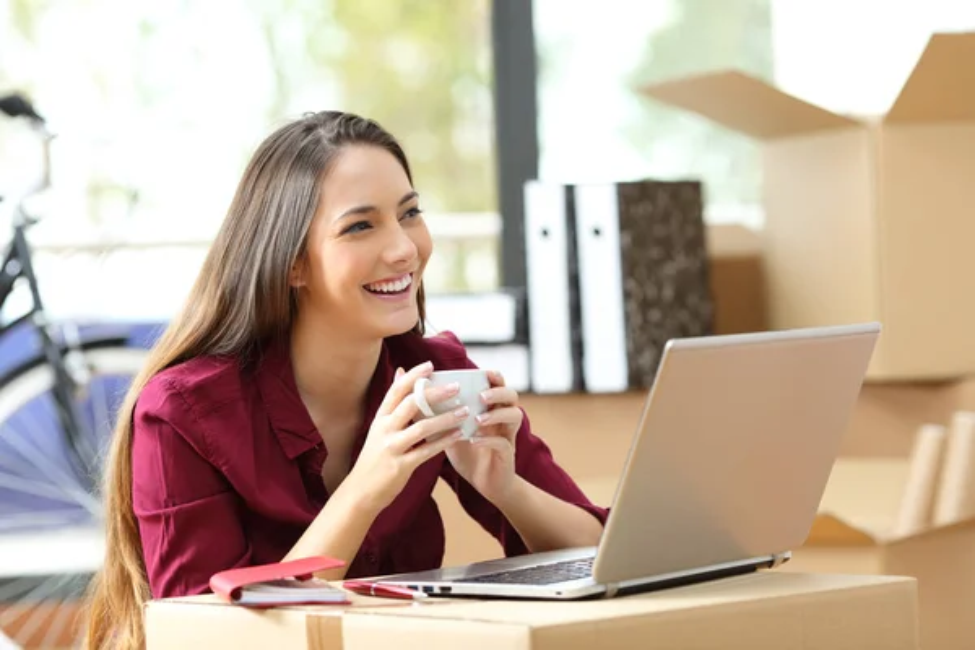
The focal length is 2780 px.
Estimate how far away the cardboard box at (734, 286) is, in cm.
465.6
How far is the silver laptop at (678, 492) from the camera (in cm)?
203.8
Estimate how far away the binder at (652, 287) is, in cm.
446.6
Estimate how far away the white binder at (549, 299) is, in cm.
447.2
